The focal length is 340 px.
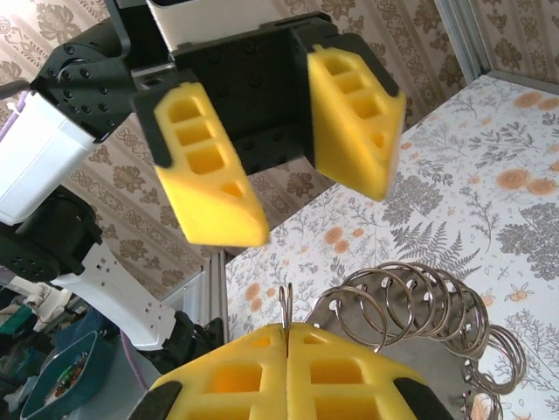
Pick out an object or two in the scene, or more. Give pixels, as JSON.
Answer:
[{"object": "thin wire keyring", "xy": [284, 306]}]

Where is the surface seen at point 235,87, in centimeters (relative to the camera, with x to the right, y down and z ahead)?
(-2.1, -5.5, 15.3)

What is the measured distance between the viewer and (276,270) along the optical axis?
2.293 ft

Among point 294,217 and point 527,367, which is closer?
point 527,367

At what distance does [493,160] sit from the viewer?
539 mm

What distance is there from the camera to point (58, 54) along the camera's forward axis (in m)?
0.214

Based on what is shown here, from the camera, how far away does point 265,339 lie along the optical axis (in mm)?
81

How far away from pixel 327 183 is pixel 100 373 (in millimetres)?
721

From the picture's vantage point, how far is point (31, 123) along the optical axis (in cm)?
26.1

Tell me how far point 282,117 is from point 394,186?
20.37 inches

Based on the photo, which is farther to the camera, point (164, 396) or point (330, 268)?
point (330, 268)

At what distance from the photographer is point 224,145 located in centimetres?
11.1

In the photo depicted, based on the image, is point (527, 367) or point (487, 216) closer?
point (527, 367)

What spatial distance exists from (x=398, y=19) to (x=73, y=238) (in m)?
0.690

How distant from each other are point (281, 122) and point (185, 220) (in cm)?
8.2

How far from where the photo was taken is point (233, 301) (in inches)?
28.39

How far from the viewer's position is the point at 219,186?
10.3 centimetres

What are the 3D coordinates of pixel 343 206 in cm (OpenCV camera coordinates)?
(12.6, -0.6, 70.0)
